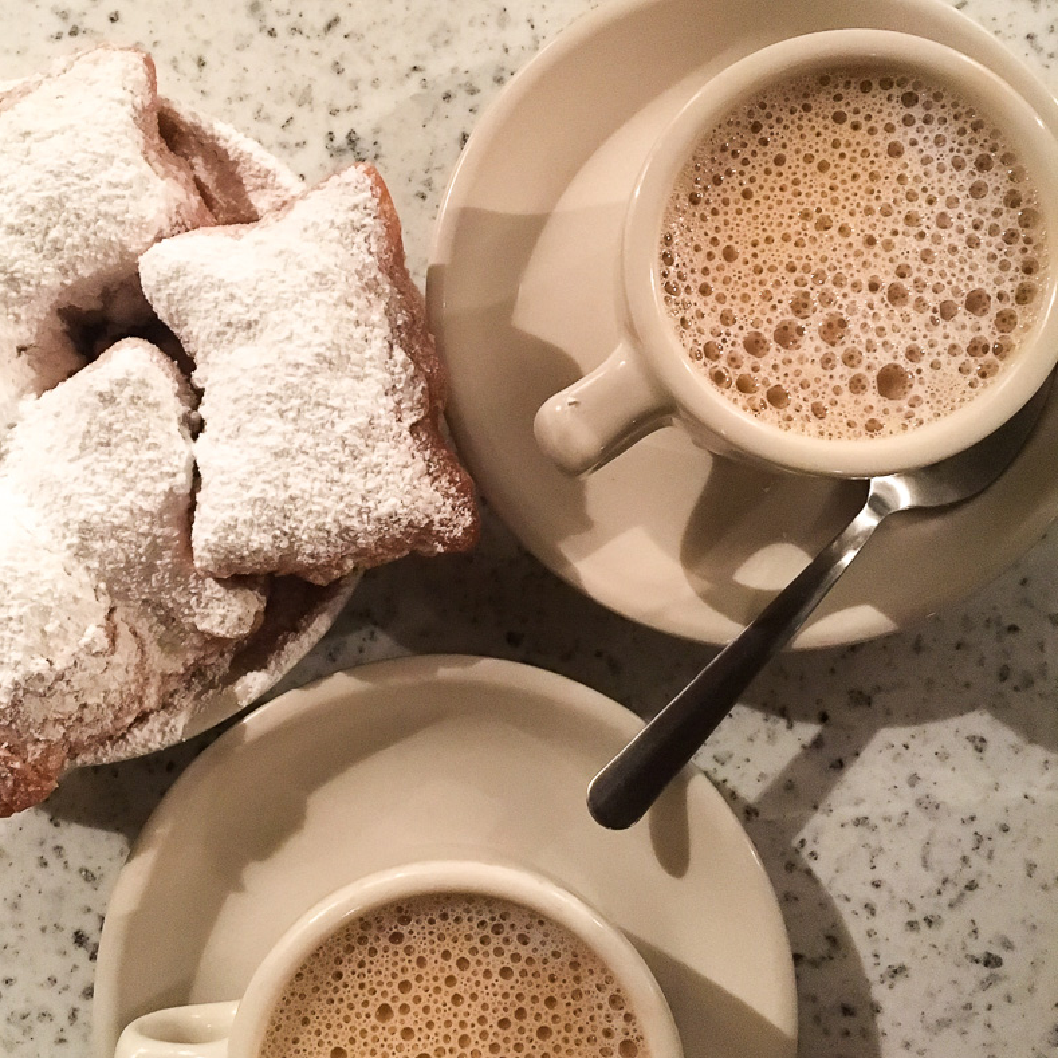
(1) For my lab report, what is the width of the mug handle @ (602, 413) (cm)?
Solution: 1.6 centimetres
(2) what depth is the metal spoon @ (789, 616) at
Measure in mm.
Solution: 348 millimetres
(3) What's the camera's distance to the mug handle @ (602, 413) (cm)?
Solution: 32.2 centimetres
